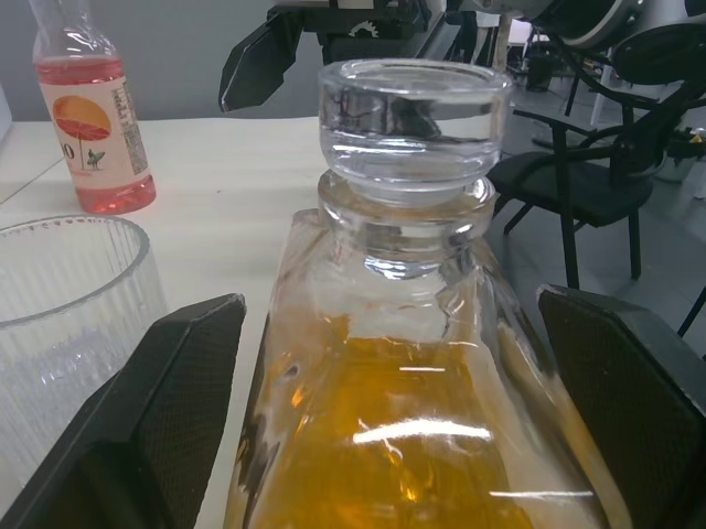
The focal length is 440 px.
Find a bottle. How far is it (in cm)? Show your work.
Location: (77, 61)
Edges: (51, 114), (128, 91)
Apparent size = sqrt((128 - 51)^2 + (114 - 91)^2) = 80 px
Physical size ≈ 6.0 cm
Distance = focal length * physical size / apparent size = 440 * 6.0 / 80 = 33.0 cm
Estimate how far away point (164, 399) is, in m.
0.062
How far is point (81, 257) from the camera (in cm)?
17.3
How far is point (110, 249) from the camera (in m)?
0.173
